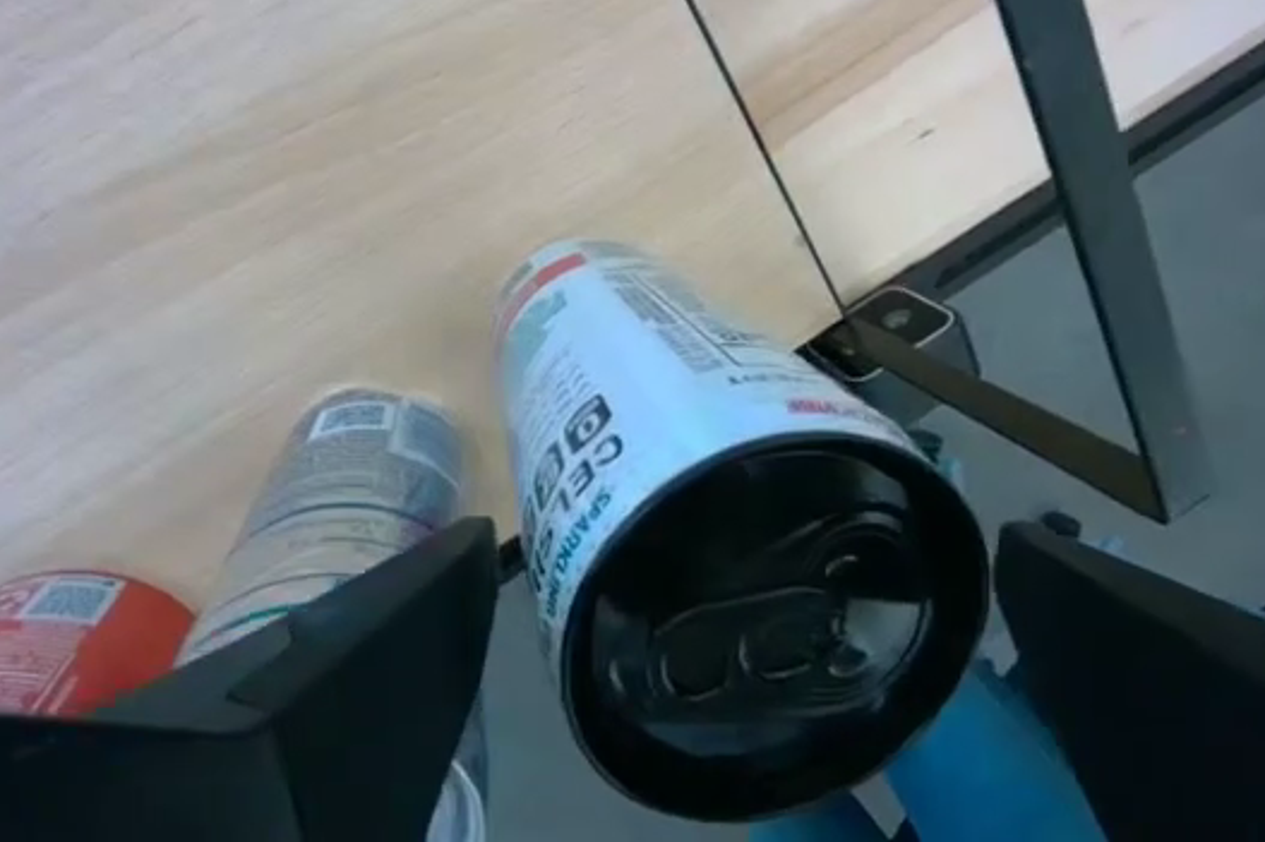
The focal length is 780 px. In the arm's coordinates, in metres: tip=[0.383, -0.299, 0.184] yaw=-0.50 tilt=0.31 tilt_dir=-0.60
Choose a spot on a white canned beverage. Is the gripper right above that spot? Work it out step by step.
White canned beverage: pixel (754, 552)
Where the gripper would land: (750, 553)
Gap right in the picture ≈ -0.001 m
Gap up in the picture ≈ 0.003 m
Picture right, in the arm's axes = (cos(yaw), sin(yaw)) = (cos(-0.50), sin(-0.50)) = (0.878, -0.479)
Picture up, in the arm's axes = (-sin(yaw), cos(yaw)) = (0.479, 0.878)
Move = gap right × picture right + gap up × picture up = -0.001 × (0.878, -0.479) + 0.003 × (0.479, 0.878) = (0.001, 0.003) m
New position = tip + move = (0.383, -0.299) + (0.001, 0.003) = (0.384, -0.296) m
Length of the move = √(0.001² + 0.003²) = 0.003 m
Lined up (within 0.02 m)? 0.003 < 0.02, so yes
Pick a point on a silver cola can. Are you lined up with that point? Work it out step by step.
Silver cola can: pixel (361, 495)
Where the gripper would land: (750, 553)
Gap right in the picture ≈ -0.059 m
Gap up in the picture ≈ -0.017 m (measured in the arm's xy plane; from this camera angle, the point appears above the landing spot)
Picture right, in the arm's axes = (cos(yaw), sin(yaw)) = (cos(-0.50), sin(-0.50)) = (0.878, -0.479)
Picture up, in the arm's axes = (-sin(yaw), cos(yaw)) = (0.479, 0.878)
Move = gap right × picture right + gap up × picture up = -0.059 × (0.878, -0.479) + (-0.017) × (0.479, 0.878) = (-0.060, 0.013) m
New position = tip + move = (0.383, -0.299) + (-0.060, 0.013) = (0.323, -0.286) m
Length of the move = √((-0.060)² + 0.013²) = 0.061 m
Lined up (within 0.02 m)? 0.061 ≥ 0.02, so no
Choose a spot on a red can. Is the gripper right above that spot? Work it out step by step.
Red can: pixel (66, 639)
Where the gripper would land: (750, 553)
Gap right in the picture ≈ -0.134 m
Gap up in the picture ≈ -0.059 m
Picture right, in the arm's axes = (cos(yaw), sin(yaw)) = (cos(-0.50), sin(-0.50)) = (0.878, -0.479)
Picture up, in the arm's axes = (-sin(yaw), cos(yaw)) = (0.479, 0.878)
Move = gap right × picture right + gap up × picture up = -0.134 × (0.878, -0.479) + (-0.059) × (0.479, 0.878) = (-0.146, 0.012) m
New position = tip + move = (0.383, -0.299) + (-0.146, 0.012) = (0.237, -0.287) m
Length of the move = √((-0.146)² + 0.012²) = 0.146 m
Lined up (within 0.02 m)? 0.146 ≥ 0.02, so no
